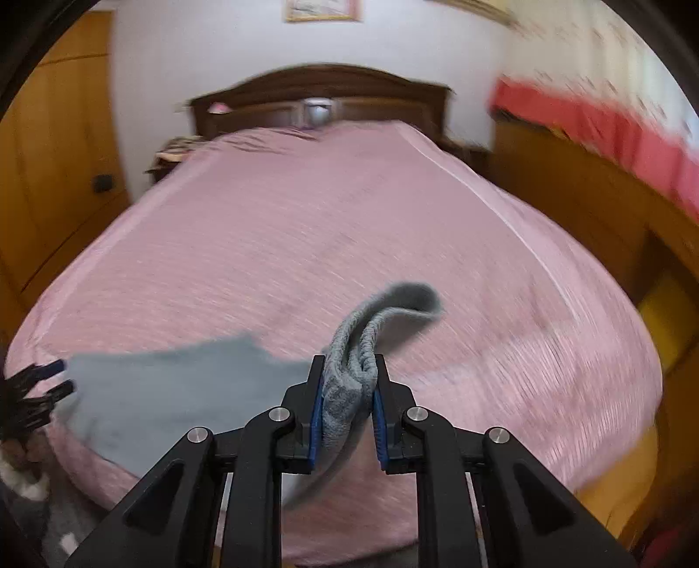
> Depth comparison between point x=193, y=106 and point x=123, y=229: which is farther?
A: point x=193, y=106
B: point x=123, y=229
A
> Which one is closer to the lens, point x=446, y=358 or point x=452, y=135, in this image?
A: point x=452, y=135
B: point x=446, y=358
B
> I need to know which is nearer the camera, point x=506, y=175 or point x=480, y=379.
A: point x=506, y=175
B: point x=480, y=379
B
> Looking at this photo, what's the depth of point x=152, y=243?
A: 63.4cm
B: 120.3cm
A
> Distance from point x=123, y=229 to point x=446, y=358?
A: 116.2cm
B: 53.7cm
A
